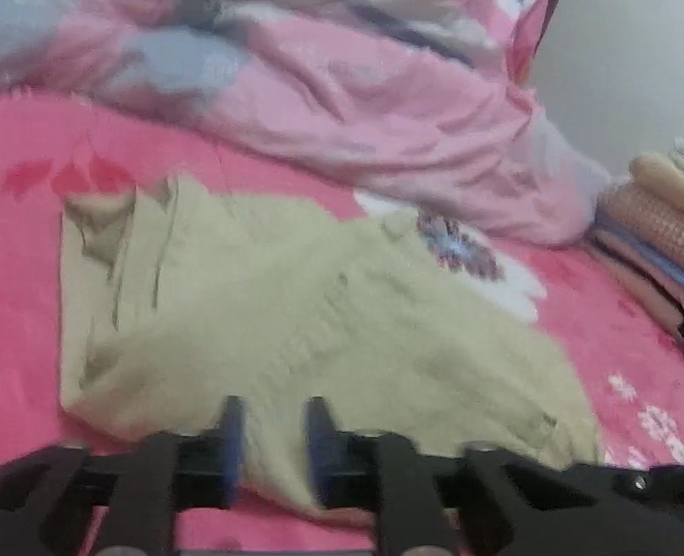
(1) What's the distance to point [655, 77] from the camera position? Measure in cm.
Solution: 155.1 cm
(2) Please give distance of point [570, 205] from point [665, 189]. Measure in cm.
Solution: 16.9 cm
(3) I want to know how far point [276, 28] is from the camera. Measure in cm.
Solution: 63.3 cm
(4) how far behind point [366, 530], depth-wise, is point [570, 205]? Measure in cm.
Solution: 56.0 cm
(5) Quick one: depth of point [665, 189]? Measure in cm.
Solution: 70.8 cm
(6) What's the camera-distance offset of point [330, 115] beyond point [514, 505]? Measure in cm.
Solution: 56.3 cm
